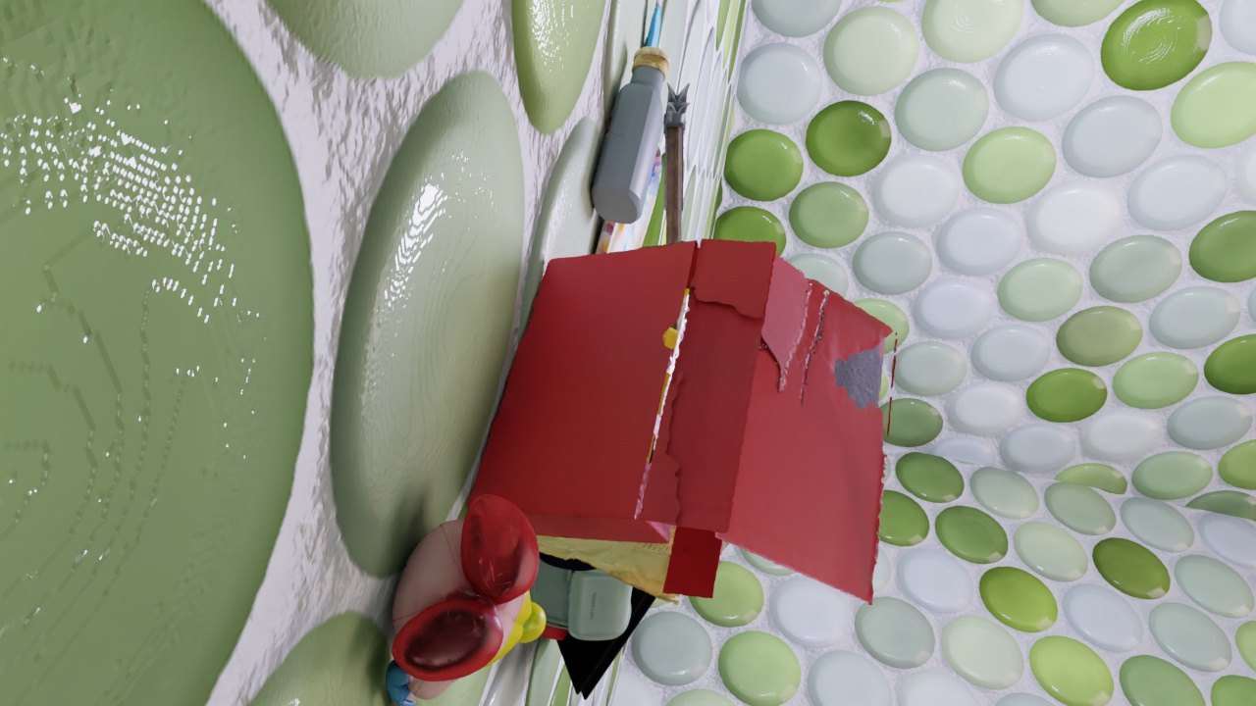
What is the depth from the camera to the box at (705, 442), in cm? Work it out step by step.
Edges: (472, 484), (884, 484)
Real size across the line of sight ≈ 27.5 cm
Apparent size = 884 - 472 = 412 px
Focal length ≈ 900 px
Depth = focal length × real size / apparent size = 900 × 27.5 / 412 = 60.1 cm
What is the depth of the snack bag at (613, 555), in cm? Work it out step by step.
Edges: (672, 327), (672, 602)
Real size across the line of sight ≈ 22.9 cm
Apparent size = 602 - 327 = 275 px
Depth = focal length × real size / apparent size = 900 × 22.9 / 275 = 74.9 cm
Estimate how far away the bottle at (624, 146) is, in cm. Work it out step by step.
Edges: (656, 48), (610, 222)
Real size across the line of sight ≈ 16.7 cm
Apparent size = √((656 - 610)² + (222 - 48)²) = 180 px
Depth = focal length × real size / apparent size = 900 × 16.7 / 180 = 83.5 cm
